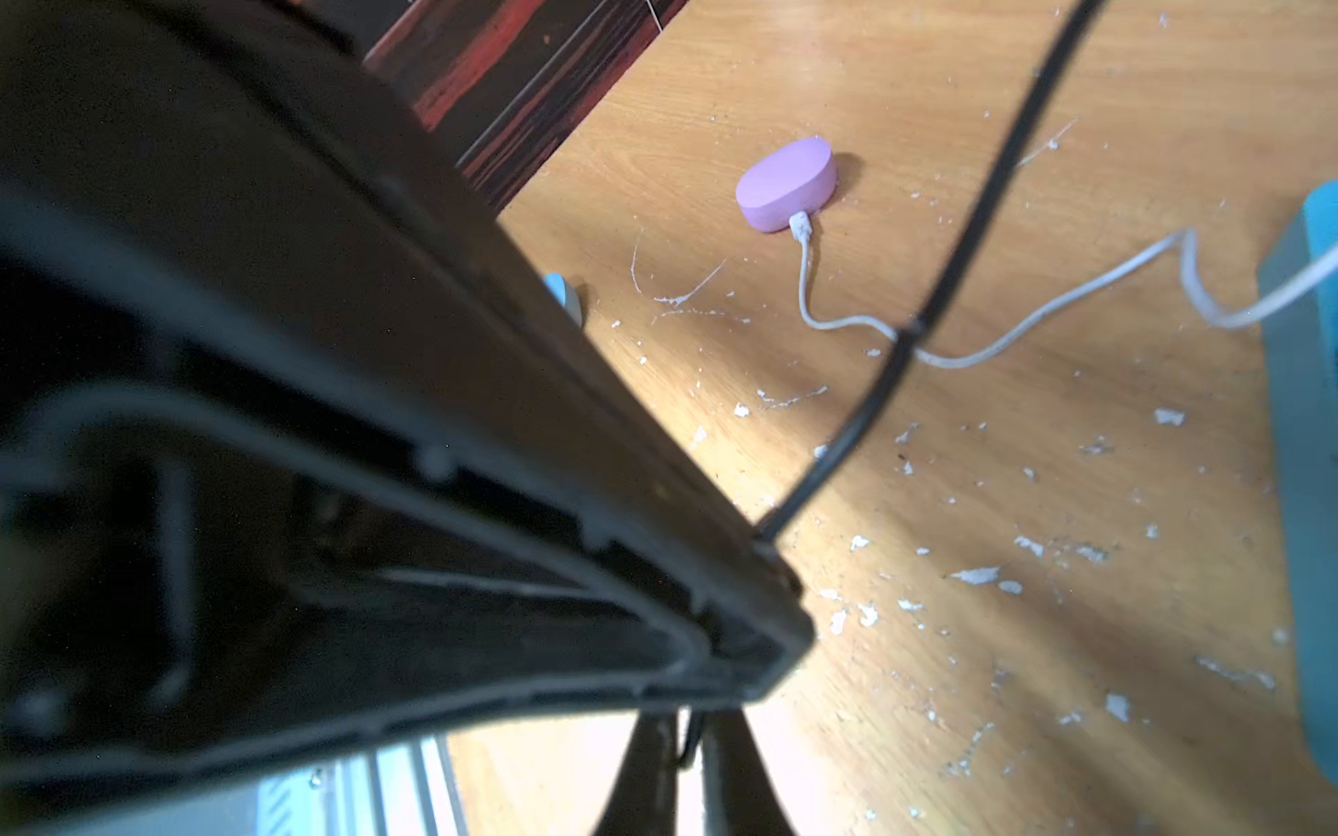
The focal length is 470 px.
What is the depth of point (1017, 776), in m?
0.140
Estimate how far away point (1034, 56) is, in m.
0.259
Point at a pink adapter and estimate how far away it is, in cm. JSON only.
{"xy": [787, 184], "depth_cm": 27.2}
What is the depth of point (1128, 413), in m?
0.167
